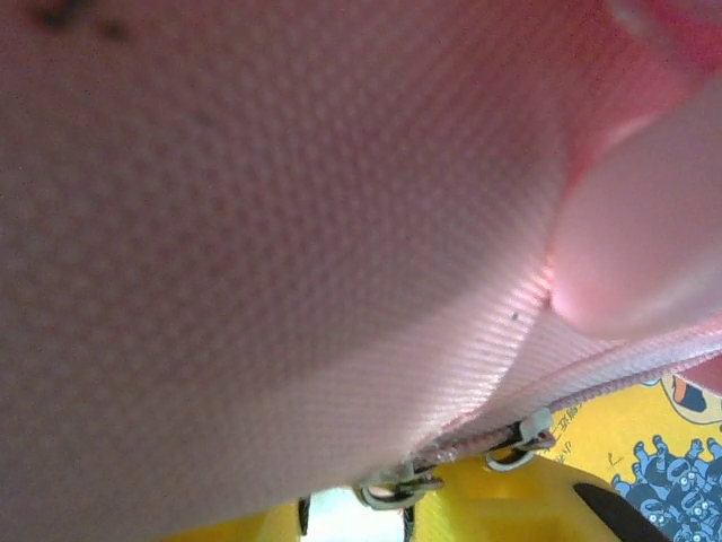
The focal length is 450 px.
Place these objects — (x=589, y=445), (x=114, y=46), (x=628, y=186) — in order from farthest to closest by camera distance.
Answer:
1. (x=589, y=445)
2. (x=628, y=186)
3. (x=114, y=46)

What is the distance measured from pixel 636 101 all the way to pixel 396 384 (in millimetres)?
49

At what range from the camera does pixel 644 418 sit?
4.76 inches

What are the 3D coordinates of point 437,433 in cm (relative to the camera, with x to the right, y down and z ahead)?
(1.3, 2.5, 7.0)

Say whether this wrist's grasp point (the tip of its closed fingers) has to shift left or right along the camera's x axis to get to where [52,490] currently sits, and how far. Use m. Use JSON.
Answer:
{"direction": "left", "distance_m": 0.033}

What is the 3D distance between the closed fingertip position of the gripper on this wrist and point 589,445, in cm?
6.9

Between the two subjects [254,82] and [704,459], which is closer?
[254,82]

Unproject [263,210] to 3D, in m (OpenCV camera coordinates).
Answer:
(-0.009, -0.007, 0.046)

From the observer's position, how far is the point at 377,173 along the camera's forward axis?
4.9cm

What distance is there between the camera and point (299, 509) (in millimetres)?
79

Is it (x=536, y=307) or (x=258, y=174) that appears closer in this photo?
(x=258, y=174)

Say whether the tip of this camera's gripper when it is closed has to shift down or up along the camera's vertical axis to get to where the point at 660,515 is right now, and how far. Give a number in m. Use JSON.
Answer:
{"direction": "down", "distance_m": 0.032}

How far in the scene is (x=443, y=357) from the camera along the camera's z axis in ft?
0.20

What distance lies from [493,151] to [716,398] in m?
0.12

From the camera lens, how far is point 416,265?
0.05 m

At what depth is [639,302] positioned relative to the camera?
6.3 centimetres

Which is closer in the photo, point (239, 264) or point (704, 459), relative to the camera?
point (239, 264)

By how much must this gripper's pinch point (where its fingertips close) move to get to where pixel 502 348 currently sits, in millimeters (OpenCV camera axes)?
(21, -23, -28)

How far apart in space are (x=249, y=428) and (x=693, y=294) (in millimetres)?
63

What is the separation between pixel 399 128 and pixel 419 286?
0.063ft

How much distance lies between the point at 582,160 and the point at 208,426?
0.06 m

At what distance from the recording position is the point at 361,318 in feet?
0.18

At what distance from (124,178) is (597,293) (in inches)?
2.44

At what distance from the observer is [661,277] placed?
6.1cm

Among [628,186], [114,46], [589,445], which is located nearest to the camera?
[114,46]

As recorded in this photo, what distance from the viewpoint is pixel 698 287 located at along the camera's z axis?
0.200ft

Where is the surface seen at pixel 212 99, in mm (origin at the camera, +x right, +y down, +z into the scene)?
(-13, -17, 42)
